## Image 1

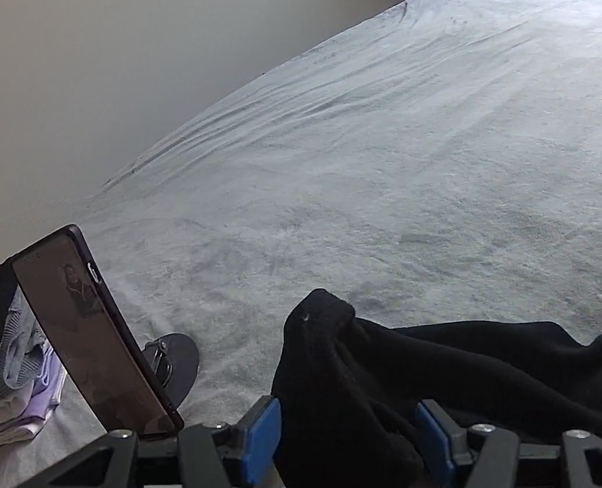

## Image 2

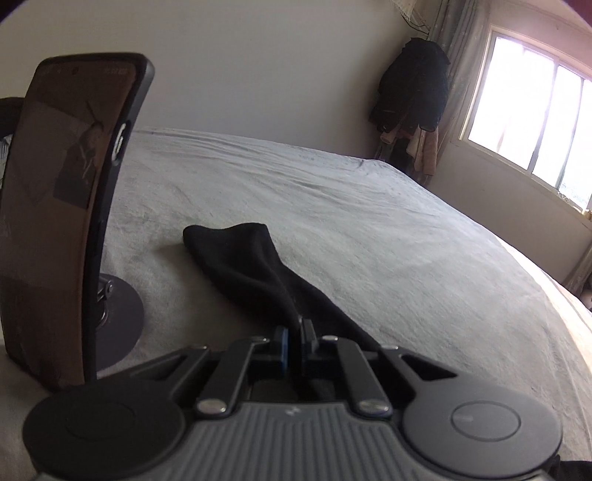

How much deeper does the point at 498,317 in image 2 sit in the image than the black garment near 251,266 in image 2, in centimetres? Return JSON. {"result_cm": 10.9}
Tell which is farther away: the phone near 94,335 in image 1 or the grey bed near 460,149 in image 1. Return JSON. {"result": "grey bed"}
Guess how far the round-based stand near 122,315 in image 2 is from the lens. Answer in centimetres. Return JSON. {"result_cm": 15.6}
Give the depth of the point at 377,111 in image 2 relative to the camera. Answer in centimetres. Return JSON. {"result_cm": 192.0}
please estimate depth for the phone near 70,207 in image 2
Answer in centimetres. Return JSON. {"result_cm": 7.7}
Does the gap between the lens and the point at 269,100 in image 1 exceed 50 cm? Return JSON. {"result": true}
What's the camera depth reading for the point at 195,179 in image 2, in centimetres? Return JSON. {"result_cm": 40.9}
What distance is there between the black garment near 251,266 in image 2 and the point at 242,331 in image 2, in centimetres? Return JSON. {"result_cm": 5.3}
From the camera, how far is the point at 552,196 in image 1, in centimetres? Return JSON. {"result_cm": 29.8}
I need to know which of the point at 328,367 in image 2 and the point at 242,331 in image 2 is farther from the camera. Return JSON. {"result": "point at 242,331 in image 2"}
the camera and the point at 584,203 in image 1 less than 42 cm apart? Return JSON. {"result": true}
